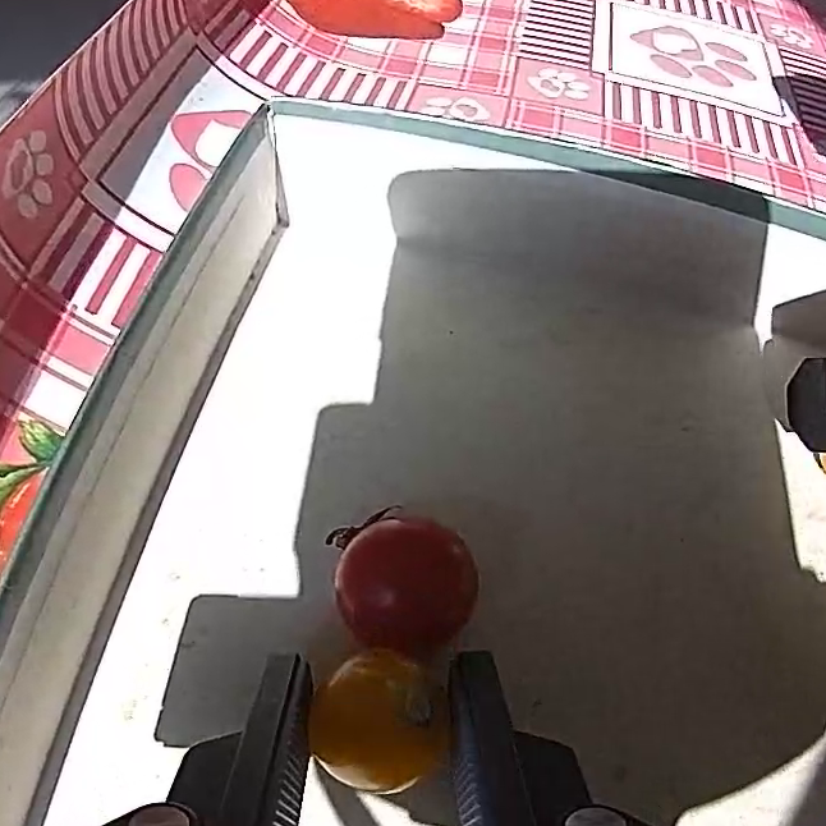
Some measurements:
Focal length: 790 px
- Picture the camera frozen in place: which way must the white tray at column 547, row 353 move to reach the horizontal centre of the image?
- left
- The red cherry tomato at column 405, row 583 is the destination. Which way should the white tray at column 547, row 353 be pushed: left or right?
- left
- is a 0.01 metres opening between the fingers wide enough for the red cherry tomato at column 405, row 583? Return a boolean.
- false
